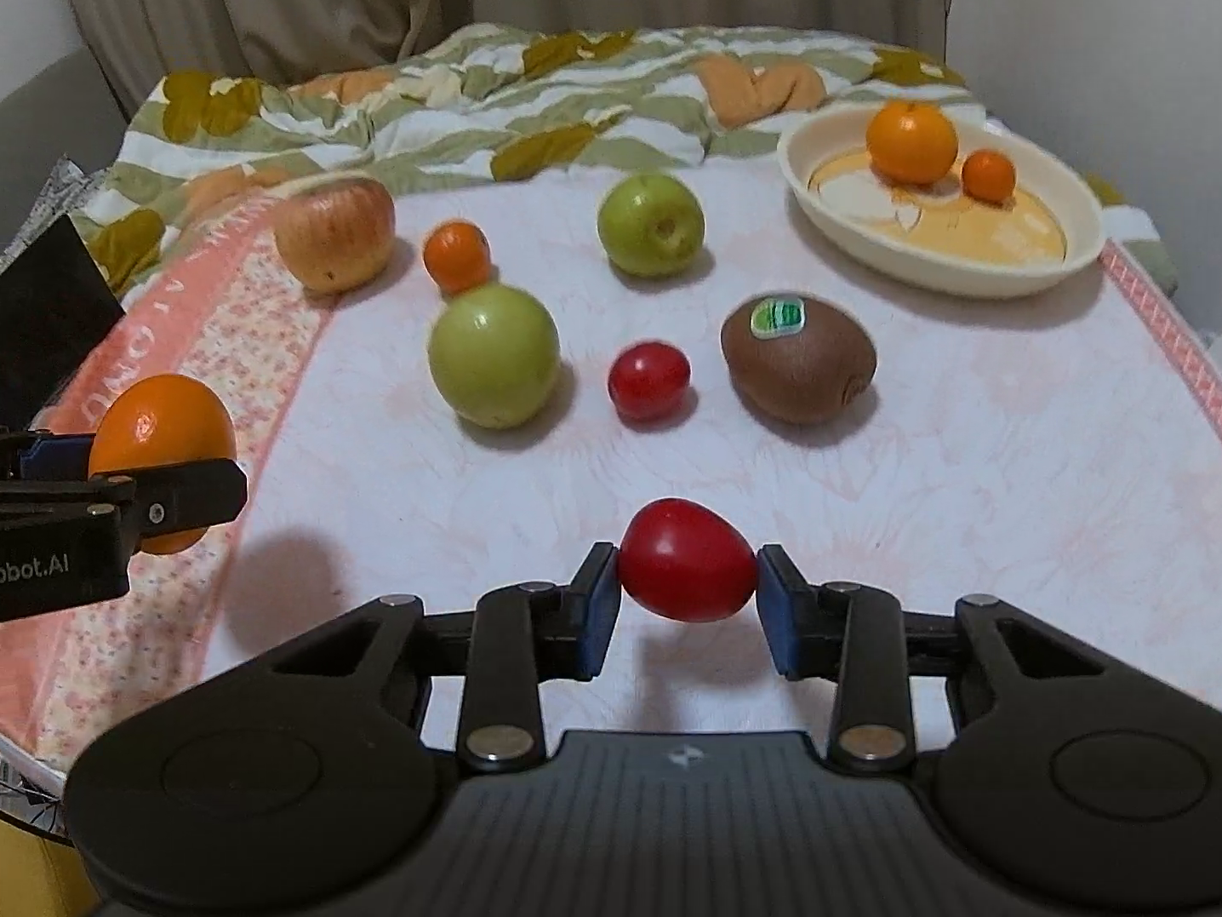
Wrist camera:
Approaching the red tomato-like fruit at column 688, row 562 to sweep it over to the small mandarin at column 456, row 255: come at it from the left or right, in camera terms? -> right
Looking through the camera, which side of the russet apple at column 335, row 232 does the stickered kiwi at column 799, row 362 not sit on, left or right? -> left
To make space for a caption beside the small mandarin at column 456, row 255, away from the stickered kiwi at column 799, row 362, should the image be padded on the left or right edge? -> left
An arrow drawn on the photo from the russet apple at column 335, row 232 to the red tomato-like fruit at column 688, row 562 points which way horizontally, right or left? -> right
